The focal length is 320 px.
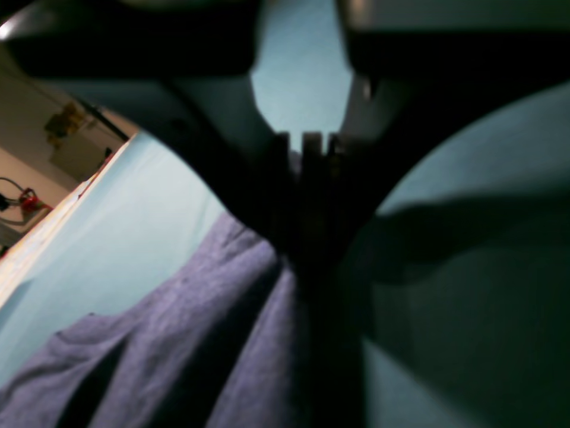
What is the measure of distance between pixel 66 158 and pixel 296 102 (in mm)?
4560

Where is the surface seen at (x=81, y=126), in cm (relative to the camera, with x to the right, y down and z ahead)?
(-238.9, -102.2, 392.2)

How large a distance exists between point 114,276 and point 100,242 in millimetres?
128

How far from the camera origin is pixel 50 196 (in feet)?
12.306

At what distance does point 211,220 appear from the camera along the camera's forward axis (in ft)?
0.668

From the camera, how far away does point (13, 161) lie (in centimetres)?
363.6

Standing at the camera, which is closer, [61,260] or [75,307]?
[75,307]

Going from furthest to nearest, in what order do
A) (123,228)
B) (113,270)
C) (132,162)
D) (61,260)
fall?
(132,162)
(61,260)
(123,228)
(113,270)

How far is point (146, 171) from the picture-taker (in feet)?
1.503

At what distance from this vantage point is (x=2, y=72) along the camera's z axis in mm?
3696

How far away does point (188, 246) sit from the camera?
0.197 m

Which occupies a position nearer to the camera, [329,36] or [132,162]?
[329,36]

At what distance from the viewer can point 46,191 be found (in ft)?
12.285

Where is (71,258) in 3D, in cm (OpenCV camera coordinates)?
(-25.8, 5.4, 40.4)

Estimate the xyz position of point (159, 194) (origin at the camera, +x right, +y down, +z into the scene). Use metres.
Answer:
(-0.128, -0.020, 0.333)

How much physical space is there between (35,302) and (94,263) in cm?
12.3

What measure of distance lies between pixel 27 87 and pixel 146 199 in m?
4.700

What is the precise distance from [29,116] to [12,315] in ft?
14.514

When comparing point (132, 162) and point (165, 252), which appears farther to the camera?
point (132, 162)

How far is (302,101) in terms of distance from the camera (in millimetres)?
236

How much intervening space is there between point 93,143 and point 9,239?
9.207 ft

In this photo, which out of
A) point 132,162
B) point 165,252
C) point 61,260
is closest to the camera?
point 165,252

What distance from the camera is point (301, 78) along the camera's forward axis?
0.273 m
